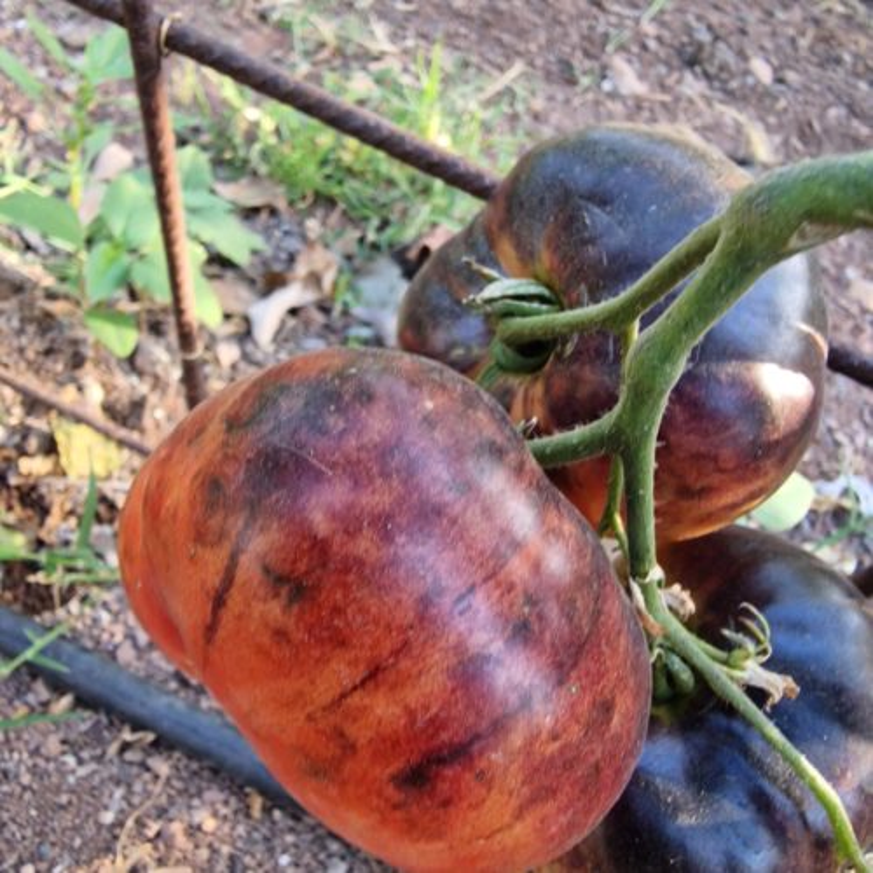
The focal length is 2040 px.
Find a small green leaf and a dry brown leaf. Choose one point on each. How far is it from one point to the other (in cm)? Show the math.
Small green leaf: pixel (131, 212), depth ≈ 67.4 cm
Dry brown leaf: pixel (280, 309), depth ≈ 76.0 cm
Difference across the image ≈ 5.0 cm
Depth difference = 76.0 − 67.4 = 8.6 cm
Total distance = √(difference across the image² + depth difference²) = √(5.0² + 8.6²) = 9.9 cm
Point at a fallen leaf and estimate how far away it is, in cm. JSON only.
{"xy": [379, 297], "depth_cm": 78.5}
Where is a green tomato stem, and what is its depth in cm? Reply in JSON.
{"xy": [620, 302], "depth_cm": 43.5}
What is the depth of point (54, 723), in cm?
63.1
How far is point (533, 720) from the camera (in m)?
0.419
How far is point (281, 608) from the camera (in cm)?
41.8
